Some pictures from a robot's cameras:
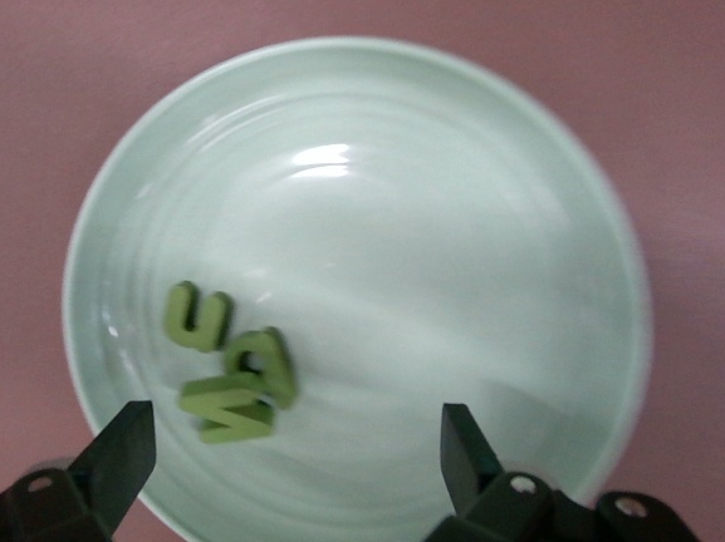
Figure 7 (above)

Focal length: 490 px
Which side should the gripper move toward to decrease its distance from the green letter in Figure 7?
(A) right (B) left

(B)

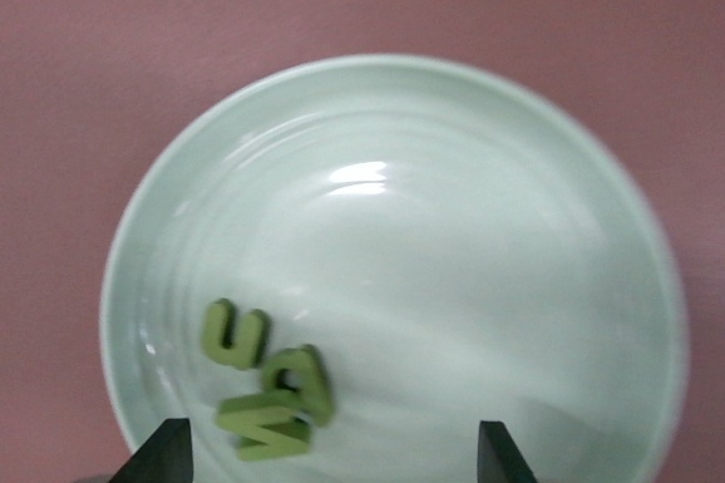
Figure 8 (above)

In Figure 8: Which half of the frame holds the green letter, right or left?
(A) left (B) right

(A)

